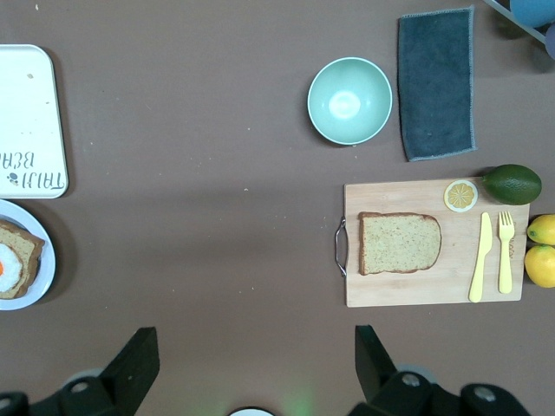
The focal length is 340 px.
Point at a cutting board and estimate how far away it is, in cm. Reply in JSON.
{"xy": [444, 283], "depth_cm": 63.0}
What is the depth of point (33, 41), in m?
0.574
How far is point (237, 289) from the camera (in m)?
0.653
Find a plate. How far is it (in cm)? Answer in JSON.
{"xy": [12, 212], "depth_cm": 60.6}
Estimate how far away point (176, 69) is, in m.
0.576
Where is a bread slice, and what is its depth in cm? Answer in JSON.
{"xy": [20, 240], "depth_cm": 58.7}
